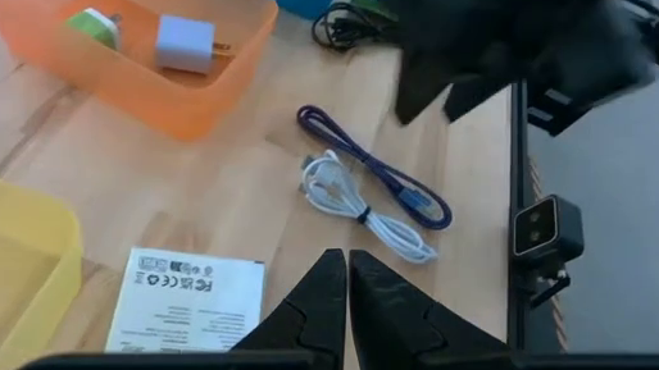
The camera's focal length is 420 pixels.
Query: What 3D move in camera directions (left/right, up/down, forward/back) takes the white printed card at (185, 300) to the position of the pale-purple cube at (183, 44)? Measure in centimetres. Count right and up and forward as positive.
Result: -2.5, 18.2, 7.9
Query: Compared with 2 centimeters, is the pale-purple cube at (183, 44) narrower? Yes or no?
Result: No
